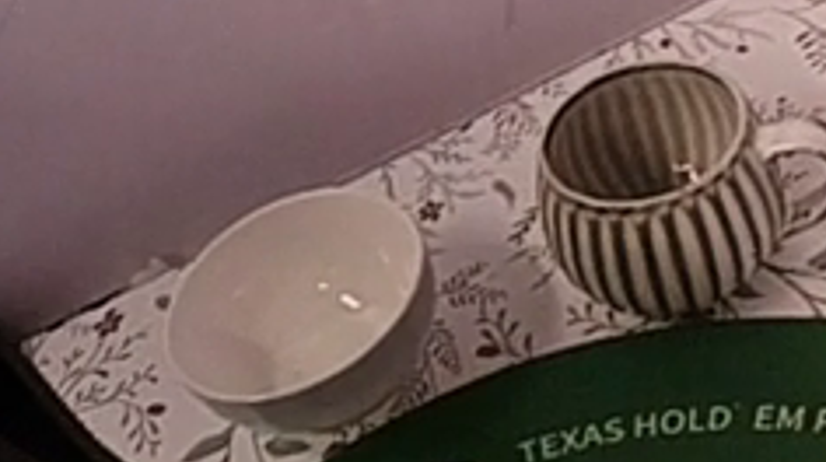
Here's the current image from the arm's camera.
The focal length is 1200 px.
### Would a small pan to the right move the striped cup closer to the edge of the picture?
no

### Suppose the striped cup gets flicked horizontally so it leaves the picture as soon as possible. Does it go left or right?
right

